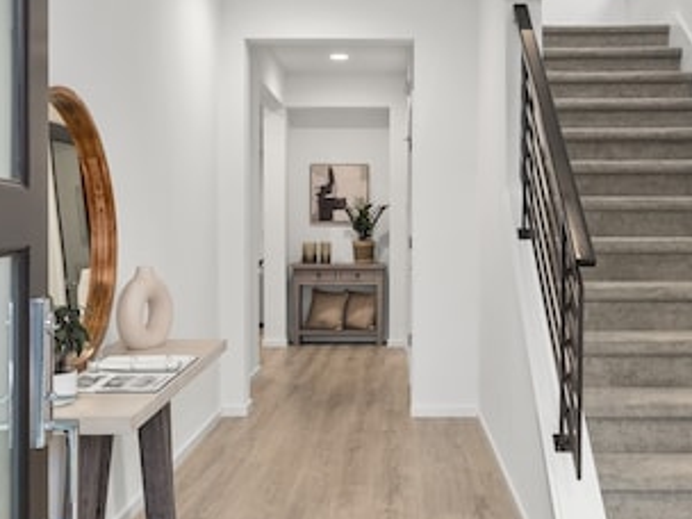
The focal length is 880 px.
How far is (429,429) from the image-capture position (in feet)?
16.2

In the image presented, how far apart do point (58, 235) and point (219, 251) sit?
98.8 inches

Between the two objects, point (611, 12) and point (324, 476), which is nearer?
point (324, 476)

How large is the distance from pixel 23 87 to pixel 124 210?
7.68ft

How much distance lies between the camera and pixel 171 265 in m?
4.10

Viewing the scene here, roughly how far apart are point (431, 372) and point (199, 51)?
7.46ft

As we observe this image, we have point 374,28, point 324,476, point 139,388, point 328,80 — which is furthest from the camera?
point 328,80

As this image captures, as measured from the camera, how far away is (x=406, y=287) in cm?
812

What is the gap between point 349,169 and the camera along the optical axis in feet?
28.7

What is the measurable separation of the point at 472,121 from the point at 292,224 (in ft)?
12.5

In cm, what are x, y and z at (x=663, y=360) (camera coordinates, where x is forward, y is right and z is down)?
(310, 114, 36)

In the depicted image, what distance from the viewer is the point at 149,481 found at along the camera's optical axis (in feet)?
8.81

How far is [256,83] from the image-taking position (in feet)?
19.4

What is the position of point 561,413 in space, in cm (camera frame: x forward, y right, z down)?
(262, 65, 46)

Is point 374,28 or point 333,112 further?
point 333,112

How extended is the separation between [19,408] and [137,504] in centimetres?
269

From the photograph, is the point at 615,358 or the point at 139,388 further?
the point at 615,358

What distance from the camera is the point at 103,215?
3.10 metres

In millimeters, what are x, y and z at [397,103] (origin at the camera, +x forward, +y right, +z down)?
(8238, 487, -1467)

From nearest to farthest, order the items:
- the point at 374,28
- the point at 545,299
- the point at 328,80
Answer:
the point at 545,299 → the point at 374,28 → the point at 328,80

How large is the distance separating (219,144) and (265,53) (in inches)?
65.8

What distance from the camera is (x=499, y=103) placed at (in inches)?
155

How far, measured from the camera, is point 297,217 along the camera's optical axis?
8.77 metres
